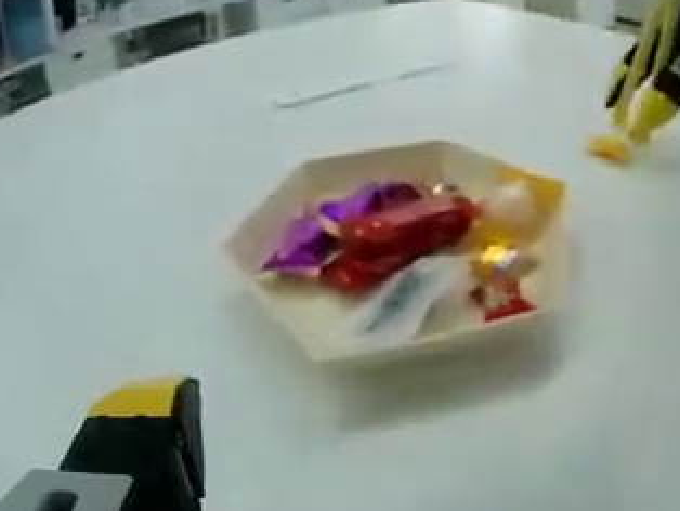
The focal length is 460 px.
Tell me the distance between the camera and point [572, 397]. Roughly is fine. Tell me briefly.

Looks like 0.19 metres.

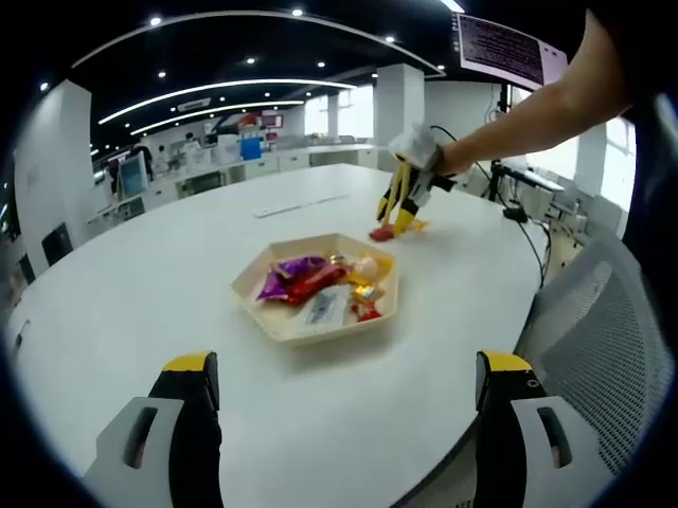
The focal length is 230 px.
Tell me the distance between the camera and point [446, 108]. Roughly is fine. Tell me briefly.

Looks like 3.83 metres.

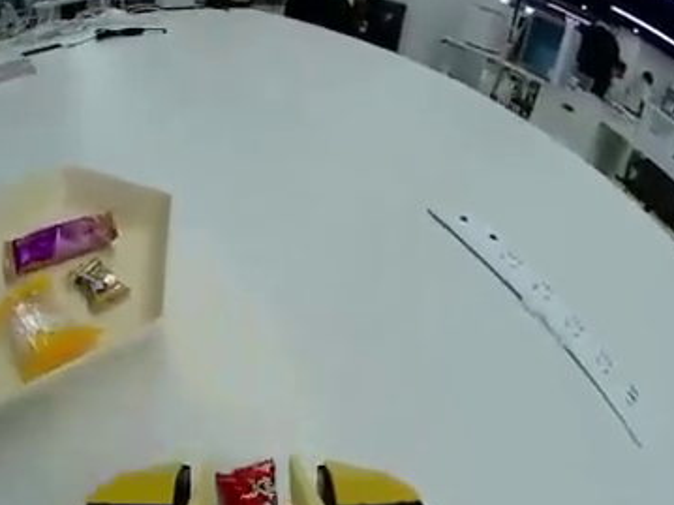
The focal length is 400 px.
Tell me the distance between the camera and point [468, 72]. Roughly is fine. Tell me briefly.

Looks like 2.80 metres.

